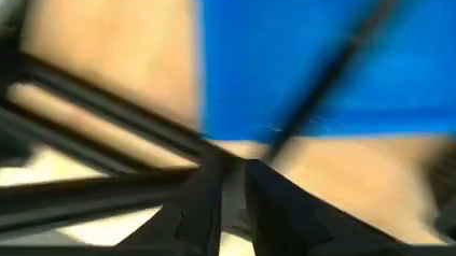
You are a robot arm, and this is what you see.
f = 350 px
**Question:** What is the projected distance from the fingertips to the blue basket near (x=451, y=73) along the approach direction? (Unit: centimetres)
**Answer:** ~12.8 centimetres.

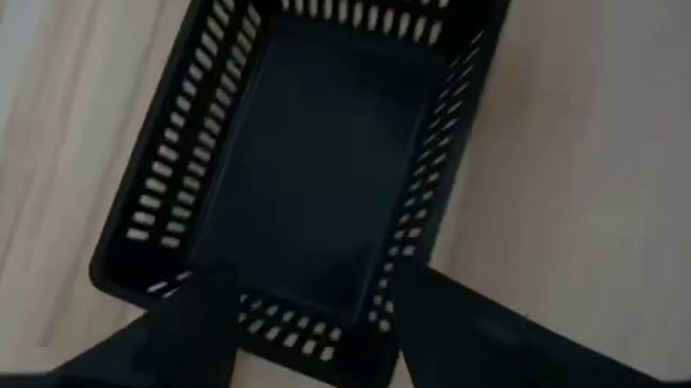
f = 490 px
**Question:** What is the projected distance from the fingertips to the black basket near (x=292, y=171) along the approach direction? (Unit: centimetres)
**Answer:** ~11.8 centimetres.

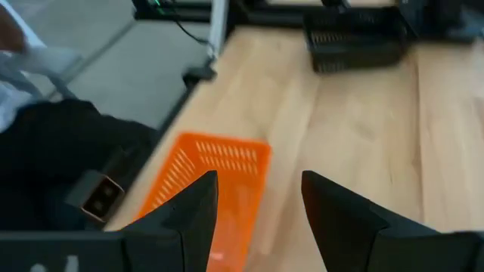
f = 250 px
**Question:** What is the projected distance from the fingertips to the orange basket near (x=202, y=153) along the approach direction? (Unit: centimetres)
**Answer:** ~18.4 centimetres.

